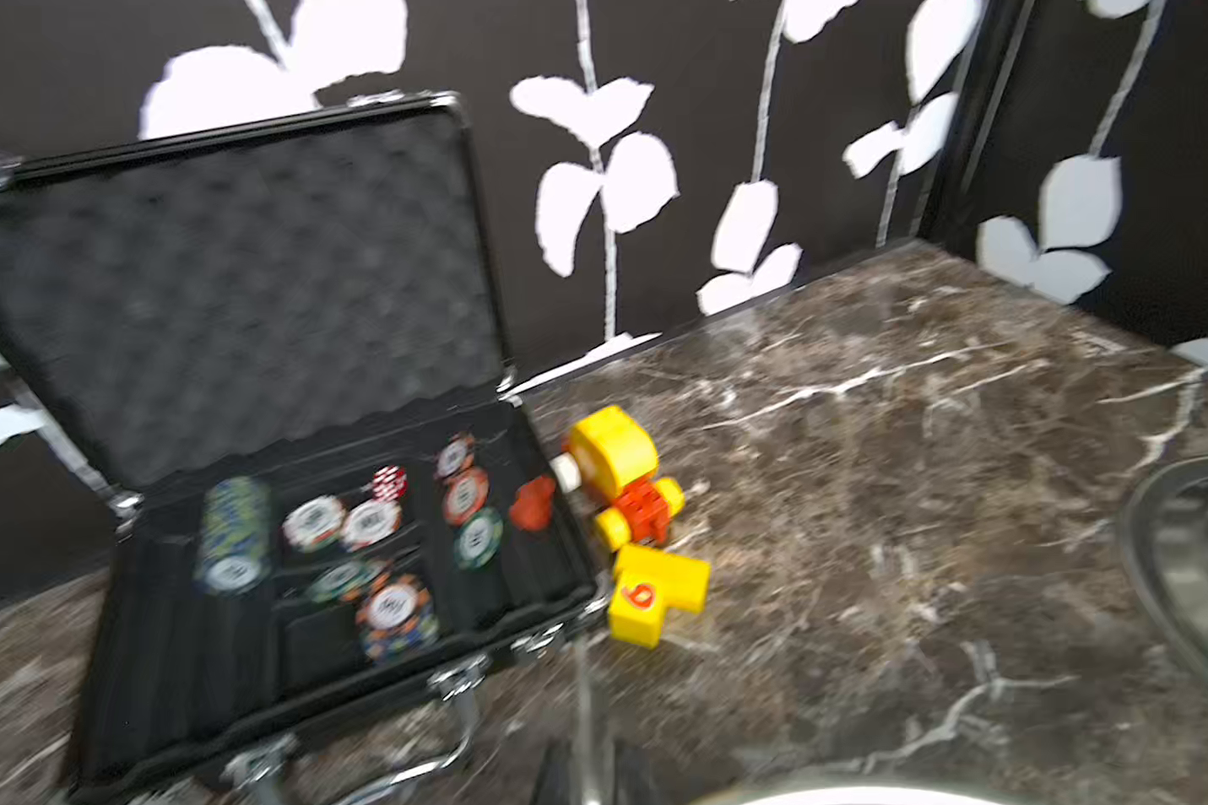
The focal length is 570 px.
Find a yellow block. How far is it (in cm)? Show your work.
Location: (673, 572)
Edge pixels: (615, 567), (707, 588)
Span in pixels = sqrt((707 - 615)**2 + (588 - 567)**2) = 94 px
True span ~ 6.0 cm
Depth = focal length * true span / span in pixels = 570 * 6.0 / 94 = 36.4 cm
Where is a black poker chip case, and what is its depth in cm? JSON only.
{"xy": [229, 294], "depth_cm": 36.5}
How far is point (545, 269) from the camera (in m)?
0.51
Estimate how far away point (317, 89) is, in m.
0.36
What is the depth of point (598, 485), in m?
0.41
